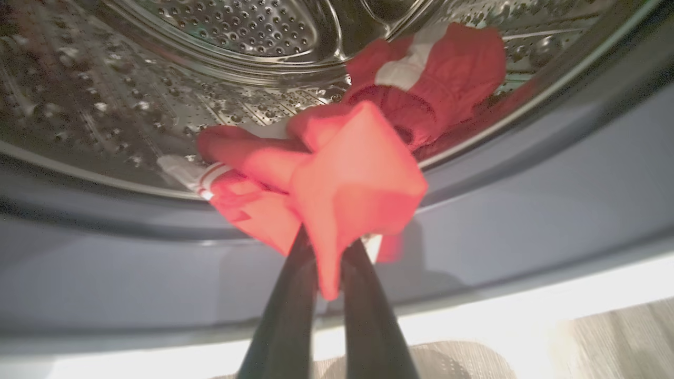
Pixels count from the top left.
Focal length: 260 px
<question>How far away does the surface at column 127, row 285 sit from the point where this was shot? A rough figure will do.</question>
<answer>Approximately 15 centimetres.</answer>
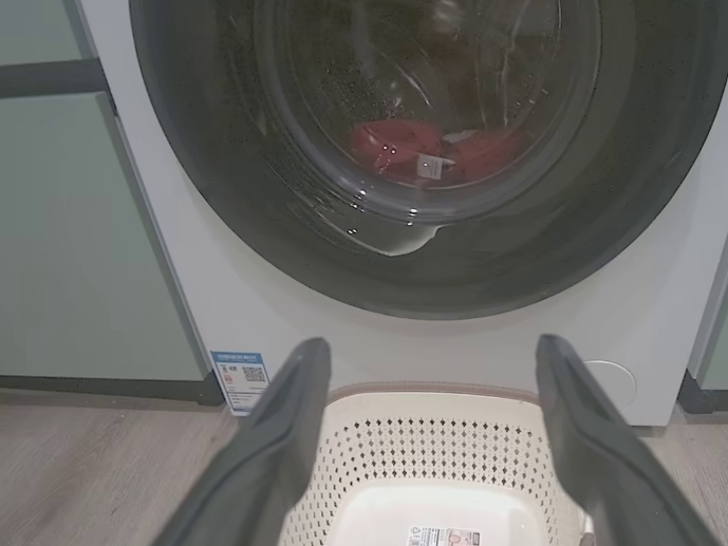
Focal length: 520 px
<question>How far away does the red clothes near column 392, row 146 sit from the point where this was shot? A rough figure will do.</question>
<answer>Approximately 62 centimetres.</answer>
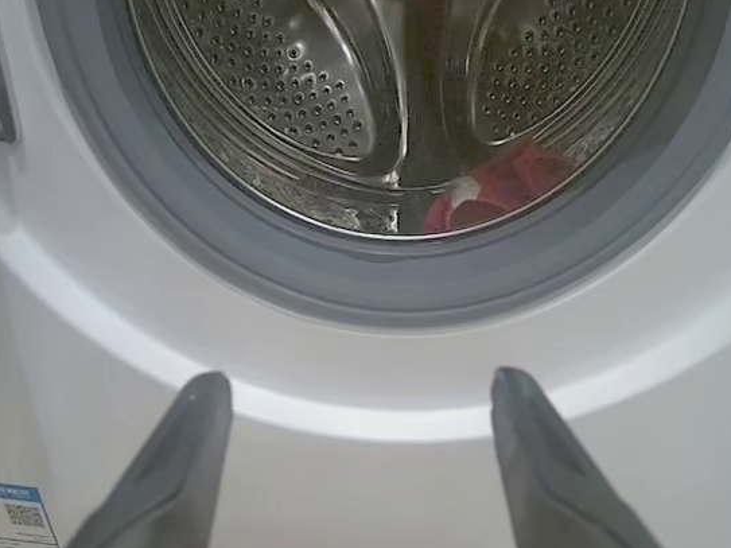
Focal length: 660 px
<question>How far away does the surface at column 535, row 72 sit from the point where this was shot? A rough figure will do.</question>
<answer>Approximately 39 centimetres.</answer>
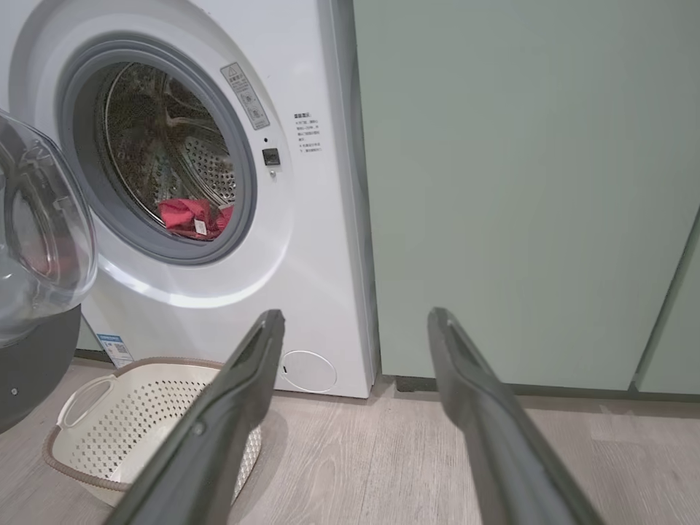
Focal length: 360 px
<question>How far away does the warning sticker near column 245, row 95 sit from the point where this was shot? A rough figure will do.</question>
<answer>Approximately 50 centimetres.</answer>
